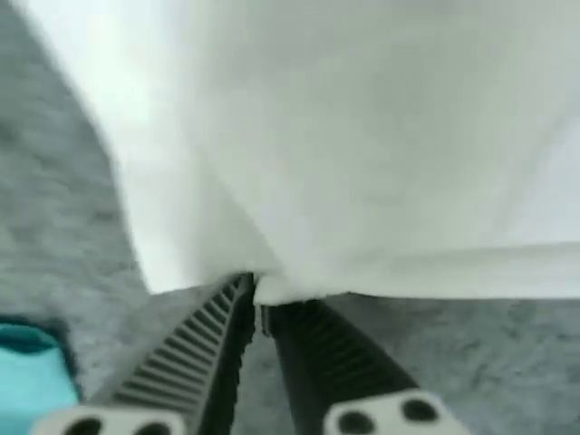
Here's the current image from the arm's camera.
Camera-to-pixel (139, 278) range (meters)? 0.142
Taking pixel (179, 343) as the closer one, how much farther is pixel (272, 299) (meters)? 0.025
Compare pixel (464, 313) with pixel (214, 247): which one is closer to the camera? pixel (214, 247)
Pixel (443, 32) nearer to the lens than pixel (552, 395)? Yes
